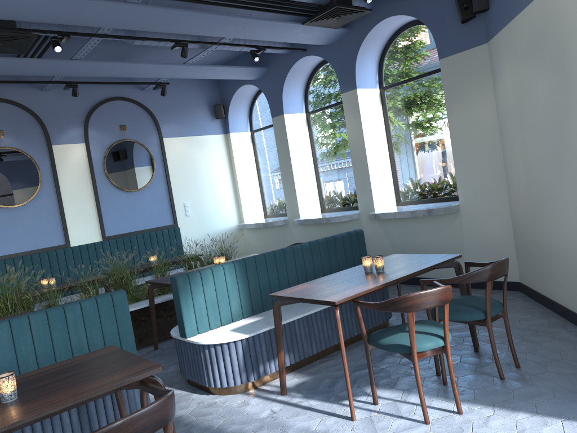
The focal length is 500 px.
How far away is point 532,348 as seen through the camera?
381 centimetres

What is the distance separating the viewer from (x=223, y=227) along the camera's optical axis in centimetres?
916

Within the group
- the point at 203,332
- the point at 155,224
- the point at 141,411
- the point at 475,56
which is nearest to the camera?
the point at 141,411

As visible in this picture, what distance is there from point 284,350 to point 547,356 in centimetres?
195

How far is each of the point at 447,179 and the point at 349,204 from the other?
1.82 m

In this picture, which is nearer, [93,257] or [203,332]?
[203,332]

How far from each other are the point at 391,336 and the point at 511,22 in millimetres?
3217

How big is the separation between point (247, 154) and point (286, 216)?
143 centimetres

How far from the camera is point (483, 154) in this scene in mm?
5512

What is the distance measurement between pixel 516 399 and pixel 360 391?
101cm

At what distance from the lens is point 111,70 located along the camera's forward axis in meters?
6.59

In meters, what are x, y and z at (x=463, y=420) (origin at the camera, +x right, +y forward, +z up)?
(1.02, 2.91, -1.19)

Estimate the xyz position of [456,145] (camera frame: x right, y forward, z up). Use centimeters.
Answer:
(193, 575, 82)

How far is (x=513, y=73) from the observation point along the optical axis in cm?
470

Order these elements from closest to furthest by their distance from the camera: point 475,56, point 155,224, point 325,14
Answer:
point 475,56 → point 325,14 → point 155,224

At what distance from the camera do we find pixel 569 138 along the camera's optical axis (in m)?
3.79

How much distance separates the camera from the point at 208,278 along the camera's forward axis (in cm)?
409

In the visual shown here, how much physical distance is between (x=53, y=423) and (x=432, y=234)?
464 cm

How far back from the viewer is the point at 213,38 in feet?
21.9

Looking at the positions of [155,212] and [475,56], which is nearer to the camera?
[475,56]

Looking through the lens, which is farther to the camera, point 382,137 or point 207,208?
point 207,208

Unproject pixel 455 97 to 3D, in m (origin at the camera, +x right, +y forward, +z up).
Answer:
(1.89, 5.67, 1.35)

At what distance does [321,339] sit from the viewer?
4.28m
